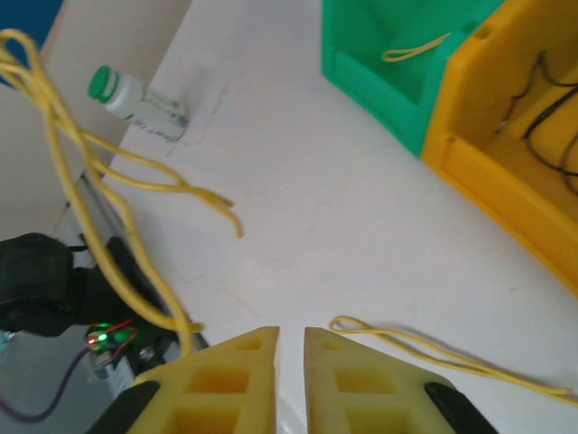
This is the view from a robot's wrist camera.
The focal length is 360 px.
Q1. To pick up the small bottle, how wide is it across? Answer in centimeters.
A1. approximately 4.5cm

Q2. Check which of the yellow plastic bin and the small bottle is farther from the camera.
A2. the small bottle

